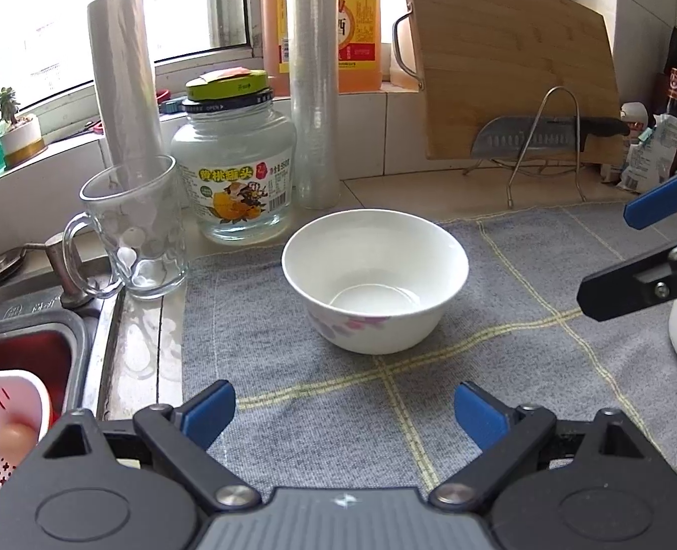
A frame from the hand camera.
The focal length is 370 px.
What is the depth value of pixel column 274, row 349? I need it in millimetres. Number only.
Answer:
233
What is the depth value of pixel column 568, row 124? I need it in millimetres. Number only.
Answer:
373
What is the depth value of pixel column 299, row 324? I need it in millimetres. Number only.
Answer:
250
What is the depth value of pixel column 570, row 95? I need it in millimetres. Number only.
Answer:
375
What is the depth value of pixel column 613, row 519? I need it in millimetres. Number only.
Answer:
39
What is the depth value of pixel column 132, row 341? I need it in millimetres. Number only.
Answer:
239
